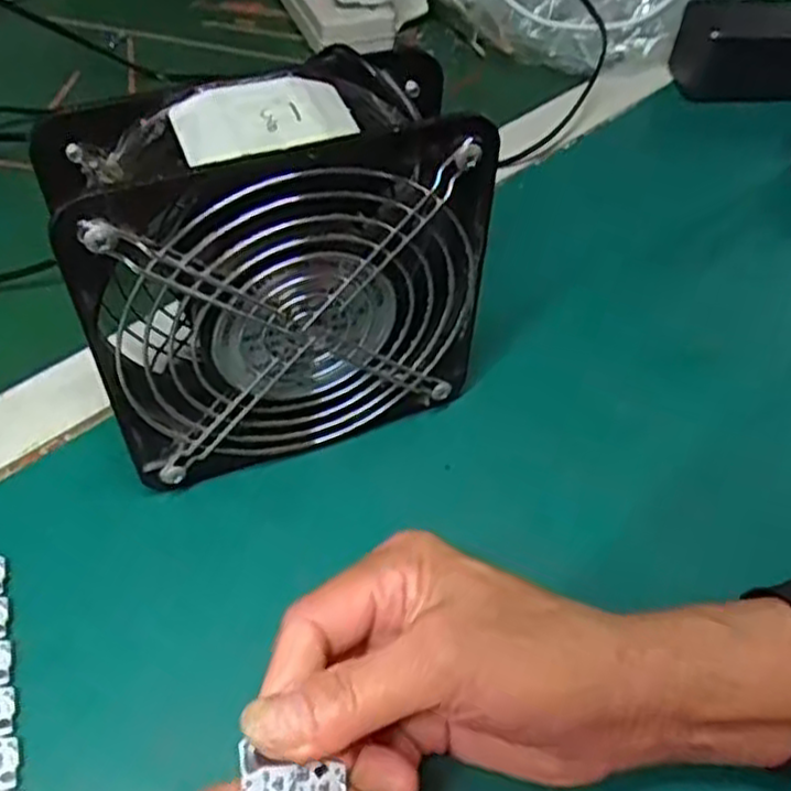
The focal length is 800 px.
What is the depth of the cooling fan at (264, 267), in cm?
31.0
